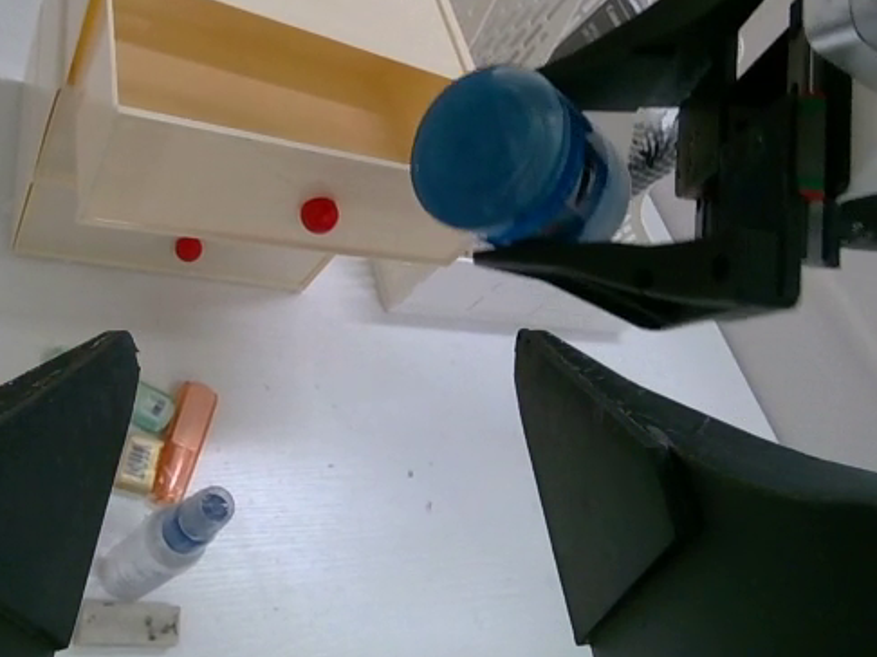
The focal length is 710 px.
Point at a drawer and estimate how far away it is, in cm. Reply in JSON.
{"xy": [47, 231], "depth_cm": 46.4}
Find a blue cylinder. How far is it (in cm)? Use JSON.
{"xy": [513, 166], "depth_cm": 24.9}
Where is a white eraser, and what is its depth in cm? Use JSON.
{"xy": [109, 623], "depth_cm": 38.0}
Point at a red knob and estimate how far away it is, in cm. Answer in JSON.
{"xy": [320, 212], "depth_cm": 34.9}
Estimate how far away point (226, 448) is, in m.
0.479
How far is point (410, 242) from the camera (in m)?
0.401
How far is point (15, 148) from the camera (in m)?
0.523
